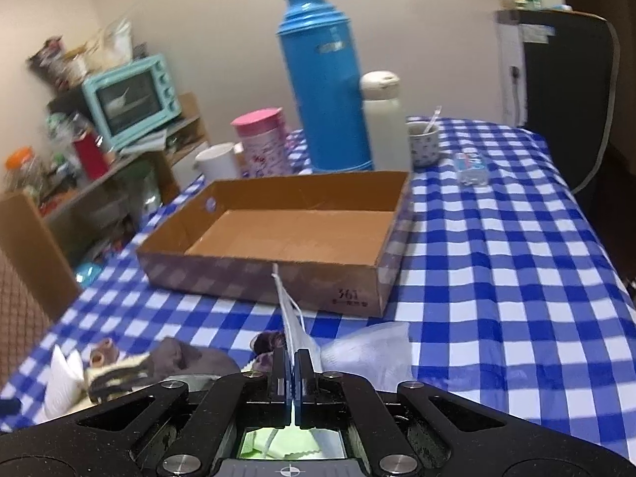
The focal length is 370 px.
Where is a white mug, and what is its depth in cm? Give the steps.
Position in the image: (217, 162)
Opposite edges: (197, 169), (237, 159)
Apparent span = √((237 − 197)² + (169 − 159)²) = 41 px
Actual span ≈ 8.3 cm
Depth = focal length × actual span / apparent span = 370 × 8.3 / 41 = 74.9 cm
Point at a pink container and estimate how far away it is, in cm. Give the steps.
Position in the image: (261, 140)
Opposite edges: (242, 146), (285, 140)
Apparent span = √((285 − 242)² + (146 − 140)²) = 43 px
Actual span ≈ 8.4 cm
Depth = focal length × actual span / apparent span = 370 × 8.4 / 43 = 72.3 cm
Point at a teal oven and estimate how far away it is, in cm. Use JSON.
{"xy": [133, 96], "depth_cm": 123.6}
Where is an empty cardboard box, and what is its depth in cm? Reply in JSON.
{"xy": [291, 234], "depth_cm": 53.7}
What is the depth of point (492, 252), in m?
0.40
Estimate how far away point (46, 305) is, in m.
1.00
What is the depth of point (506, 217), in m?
0.45
